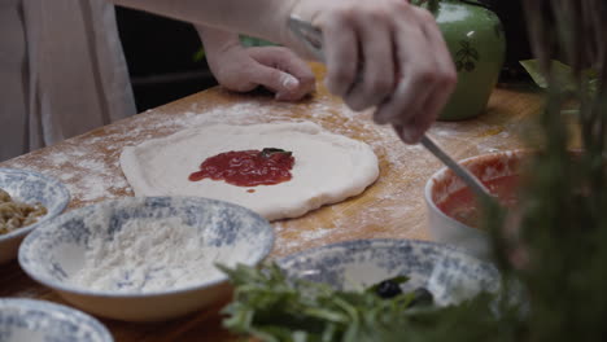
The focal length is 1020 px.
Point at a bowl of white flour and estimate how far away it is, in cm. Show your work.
Pixel: (145, 254)
Edge pixels: (21, 264), (273, 241)
Size in pixels = √((273 - 21)² + (264 - 241)²) = 253 px
Actual size ≈ 21.1 cm
Distance from the camera = focal length × actual size / size in pixels = 1020 × 21.1 / 253 = 85.1 cm
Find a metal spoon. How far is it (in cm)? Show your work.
Pixel: (427, 141)
Edge pixels: (289, 20), (492, 198)
Size in pixels = √((492 - 289)² + (198 - 20)²) = 270 px
Actual size ≈ 23.2 cm
Distance from the camera = focal length × actual size / size in pixels = 1020 × 23.2 / 270 = 87.6 cm
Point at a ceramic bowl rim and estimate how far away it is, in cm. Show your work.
Pixel: (145, 294)
Edge pixels: (21, 266), (275, 237)
Size in pixels = √((275 - 21)² + (266 - 237)²) = 256 px
Actual size ≈ 19.9 cm
Distance from the camera = focal length × actual size / size in pixels = 1020 × 19.9 / 256 = 79.3 cm
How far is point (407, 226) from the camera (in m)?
0.953
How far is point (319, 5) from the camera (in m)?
0.849
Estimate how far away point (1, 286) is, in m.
0.868
